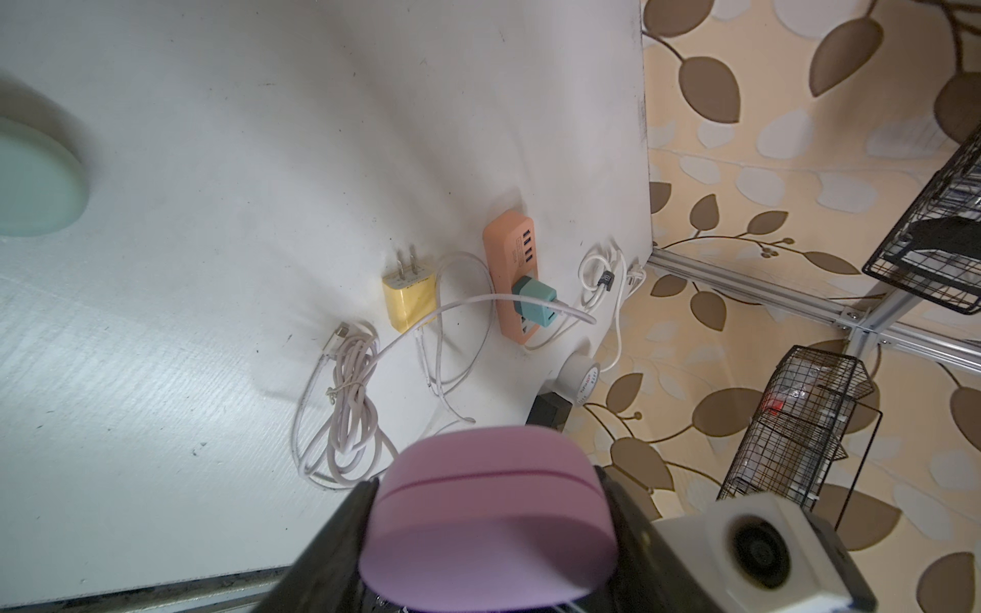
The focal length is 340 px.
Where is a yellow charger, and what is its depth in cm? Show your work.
Position in the image: (410, 286)
Opposite edges: (385, 299), (435, 289)
Size in the image = √((435 − 385)² + (299 − 289)²) = 51 px
Physical size ≈ 4.2 cm
Depth = focal length × physical size ÷ size in the image = 340 × 4.2 ÷ 51 = 28.0 cm
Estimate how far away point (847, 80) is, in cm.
39.5
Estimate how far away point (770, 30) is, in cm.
39.9
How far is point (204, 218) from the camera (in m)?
0.19
